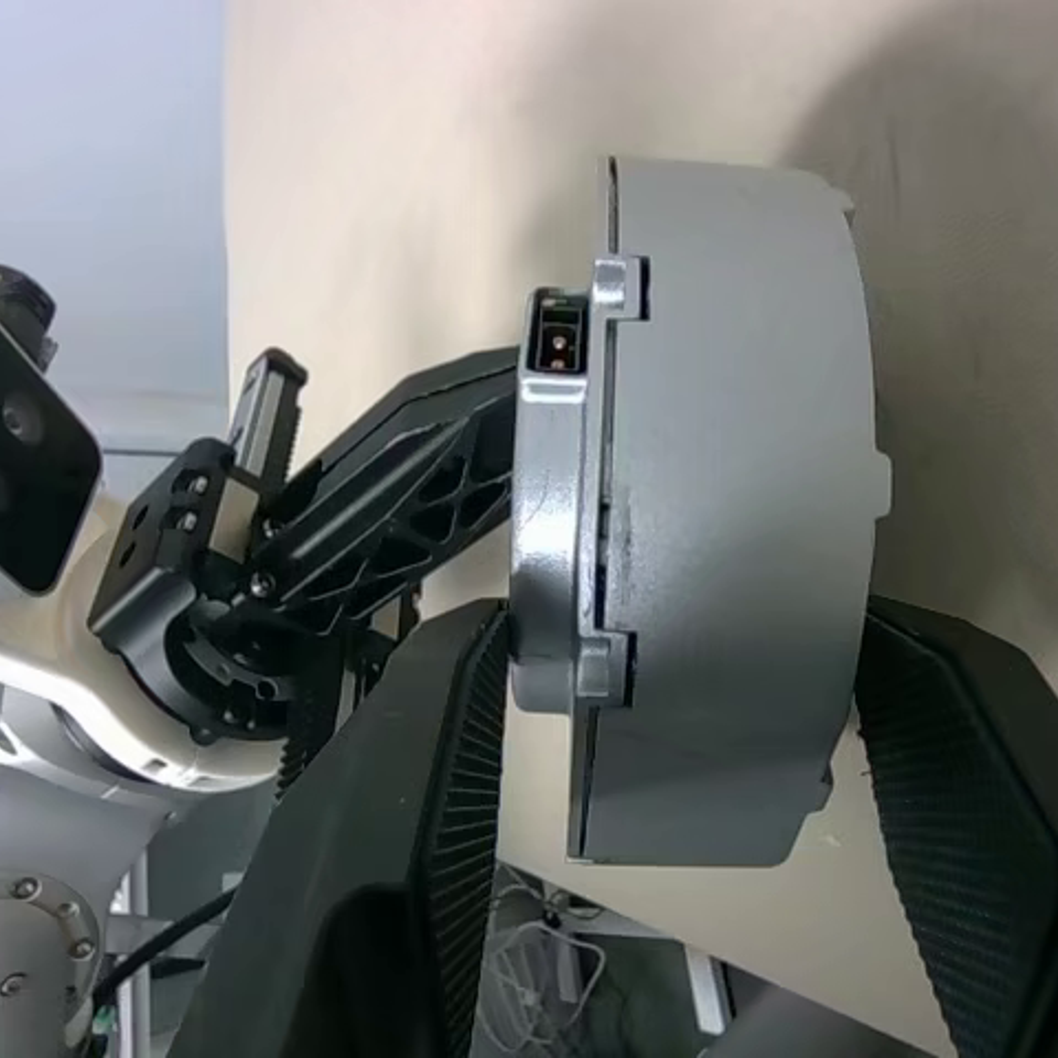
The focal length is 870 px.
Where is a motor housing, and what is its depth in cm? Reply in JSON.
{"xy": [741, 444], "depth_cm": 8.0}
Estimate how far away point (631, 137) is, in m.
0.178
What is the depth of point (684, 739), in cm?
8.7
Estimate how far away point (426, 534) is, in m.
0.143
